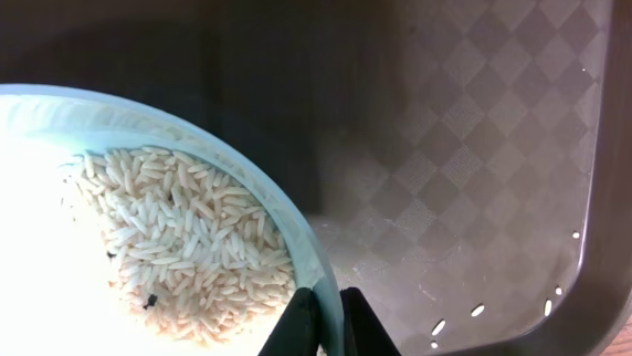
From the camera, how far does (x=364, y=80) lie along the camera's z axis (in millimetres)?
112

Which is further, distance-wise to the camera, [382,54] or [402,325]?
[402,325]

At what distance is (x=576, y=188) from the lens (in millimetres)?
133

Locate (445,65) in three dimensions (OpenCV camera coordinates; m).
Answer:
(0.042, -0.036, 0.115)

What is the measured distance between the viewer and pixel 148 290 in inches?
4.22

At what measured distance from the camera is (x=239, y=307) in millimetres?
110

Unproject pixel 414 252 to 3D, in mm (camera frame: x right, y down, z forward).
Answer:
(35, 27, 127)

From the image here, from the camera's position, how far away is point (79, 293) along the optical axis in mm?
107

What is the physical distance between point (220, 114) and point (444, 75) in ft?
0.236

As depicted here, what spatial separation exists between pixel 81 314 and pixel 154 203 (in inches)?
1.69

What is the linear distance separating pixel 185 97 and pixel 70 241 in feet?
0.173

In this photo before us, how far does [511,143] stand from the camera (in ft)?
0.409

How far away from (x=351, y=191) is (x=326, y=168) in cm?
1.2

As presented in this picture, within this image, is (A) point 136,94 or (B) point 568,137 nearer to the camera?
(A) point 136,94

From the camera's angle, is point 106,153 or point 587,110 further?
point 587,110

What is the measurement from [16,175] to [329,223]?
0.090 metres

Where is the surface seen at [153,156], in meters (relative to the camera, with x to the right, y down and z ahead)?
(-0.045, -0.006, 0.101)

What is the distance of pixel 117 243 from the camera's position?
0.104 meters

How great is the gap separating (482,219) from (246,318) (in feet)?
0.291

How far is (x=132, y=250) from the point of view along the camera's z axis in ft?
0.342

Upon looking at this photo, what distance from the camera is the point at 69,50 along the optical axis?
97 millimetres
